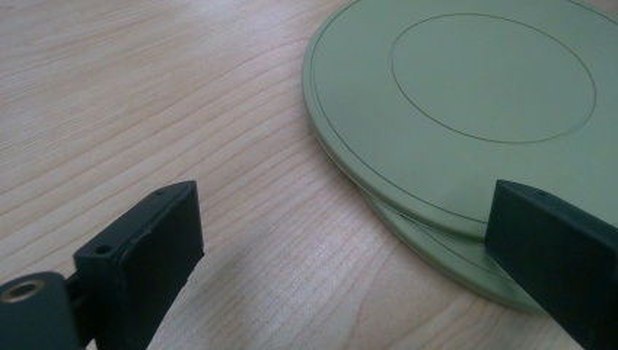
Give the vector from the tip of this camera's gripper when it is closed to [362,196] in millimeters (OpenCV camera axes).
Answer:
(11, 1, 9)

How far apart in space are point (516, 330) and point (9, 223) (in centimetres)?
18.4

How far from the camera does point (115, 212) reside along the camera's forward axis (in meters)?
0.123

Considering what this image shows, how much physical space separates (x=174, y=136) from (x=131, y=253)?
0.305 ft

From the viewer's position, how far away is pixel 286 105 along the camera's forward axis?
15.0cm

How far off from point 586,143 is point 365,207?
75mm

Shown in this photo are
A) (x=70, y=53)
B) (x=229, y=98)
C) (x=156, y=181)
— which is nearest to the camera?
(x=156, y=181)

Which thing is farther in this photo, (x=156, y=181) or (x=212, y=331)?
(x=156, y=181)

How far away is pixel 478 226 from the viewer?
91mm

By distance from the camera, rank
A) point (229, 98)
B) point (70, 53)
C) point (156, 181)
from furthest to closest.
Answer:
point (70, 53), point (229, 98), point (156, 181)

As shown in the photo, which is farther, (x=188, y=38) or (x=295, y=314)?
(x=188, y=38)

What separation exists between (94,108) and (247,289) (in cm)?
12.0

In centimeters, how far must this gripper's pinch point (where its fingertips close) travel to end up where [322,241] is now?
1.7

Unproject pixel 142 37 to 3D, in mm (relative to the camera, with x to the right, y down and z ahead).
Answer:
(-98, -81, 184)

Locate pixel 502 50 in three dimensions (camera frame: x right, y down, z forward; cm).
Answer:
(8.6, -5.6, 14.1)

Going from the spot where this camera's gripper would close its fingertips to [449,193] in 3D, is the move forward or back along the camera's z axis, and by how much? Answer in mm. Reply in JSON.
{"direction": "back", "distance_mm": 18}

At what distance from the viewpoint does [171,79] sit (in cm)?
16.3

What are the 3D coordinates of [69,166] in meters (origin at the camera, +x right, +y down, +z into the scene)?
(-0.103, -0.004, 0.135)

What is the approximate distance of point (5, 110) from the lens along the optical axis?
0.508 feet

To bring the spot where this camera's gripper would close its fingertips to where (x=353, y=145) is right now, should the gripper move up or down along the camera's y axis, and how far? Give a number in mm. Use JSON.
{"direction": "up", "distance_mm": 17}

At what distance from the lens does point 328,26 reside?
0.156 meters

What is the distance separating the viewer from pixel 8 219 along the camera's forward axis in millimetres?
122

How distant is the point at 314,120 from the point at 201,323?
0.077 meters

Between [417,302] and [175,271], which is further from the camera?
[417,302]

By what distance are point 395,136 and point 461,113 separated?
0.029 metres

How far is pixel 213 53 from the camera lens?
0.569 ft

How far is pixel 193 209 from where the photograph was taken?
0.274ft
